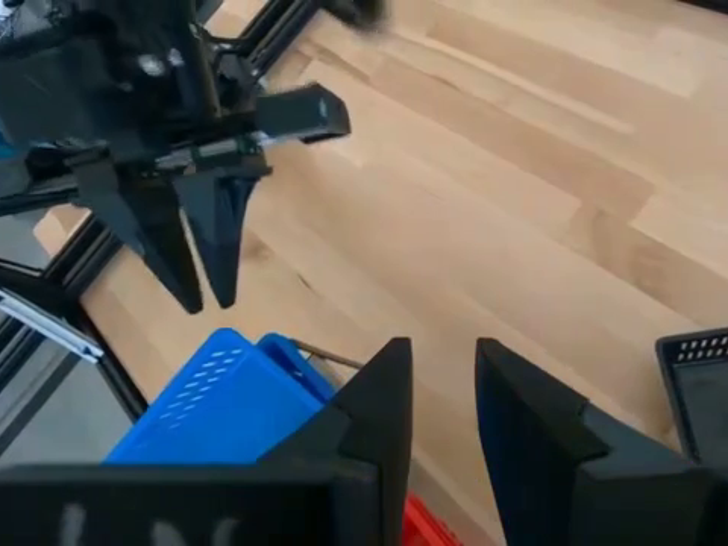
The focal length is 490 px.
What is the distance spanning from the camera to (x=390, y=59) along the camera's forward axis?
628 mm

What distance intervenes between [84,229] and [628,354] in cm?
72.5

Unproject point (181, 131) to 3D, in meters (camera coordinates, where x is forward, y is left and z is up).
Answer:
(0.249, 0.089, 0.069)

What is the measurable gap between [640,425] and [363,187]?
0.376 metres

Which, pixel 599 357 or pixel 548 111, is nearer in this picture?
pixel 599 357

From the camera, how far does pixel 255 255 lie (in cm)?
61.9

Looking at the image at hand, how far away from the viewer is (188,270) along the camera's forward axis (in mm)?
281

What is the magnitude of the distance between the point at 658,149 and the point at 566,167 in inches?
3.41

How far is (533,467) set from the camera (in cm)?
7.6

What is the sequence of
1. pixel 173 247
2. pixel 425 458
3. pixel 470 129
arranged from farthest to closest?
1. pixel 470 129
2. pixel 425 458
3. pixel 173 247

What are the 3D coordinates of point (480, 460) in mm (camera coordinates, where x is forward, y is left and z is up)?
(436, -104, -168)

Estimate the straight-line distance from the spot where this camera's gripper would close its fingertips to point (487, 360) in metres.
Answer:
0.014

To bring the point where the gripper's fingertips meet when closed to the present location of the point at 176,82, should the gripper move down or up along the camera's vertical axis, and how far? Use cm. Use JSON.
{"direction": "up", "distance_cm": 10.7}

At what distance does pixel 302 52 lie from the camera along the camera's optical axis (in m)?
0.695

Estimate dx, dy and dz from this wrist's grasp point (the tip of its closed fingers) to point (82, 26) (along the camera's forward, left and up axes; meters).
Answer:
(0.097, 0.131, 0.117)

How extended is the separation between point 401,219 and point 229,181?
310 millimetres

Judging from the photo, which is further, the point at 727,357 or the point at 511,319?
the point at 511,319

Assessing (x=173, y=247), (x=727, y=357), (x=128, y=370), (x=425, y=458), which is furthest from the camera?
(x=128, y=370)

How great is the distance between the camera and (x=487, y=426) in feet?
0.323

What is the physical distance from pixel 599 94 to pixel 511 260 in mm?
200

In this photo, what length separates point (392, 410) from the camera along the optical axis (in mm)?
70

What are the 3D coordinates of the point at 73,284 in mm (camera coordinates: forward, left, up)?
(721, 405, -16)

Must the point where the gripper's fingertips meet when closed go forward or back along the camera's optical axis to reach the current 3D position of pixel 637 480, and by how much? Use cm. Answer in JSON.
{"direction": "back", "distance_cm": 6.0}

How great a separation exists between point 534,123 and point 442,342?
253 millimetres

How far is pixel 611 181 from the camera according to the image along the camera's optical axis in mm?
464

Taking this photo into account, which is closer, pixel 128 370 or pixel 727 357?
pixel 727 357

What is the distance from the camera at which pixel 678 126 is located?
0.453m
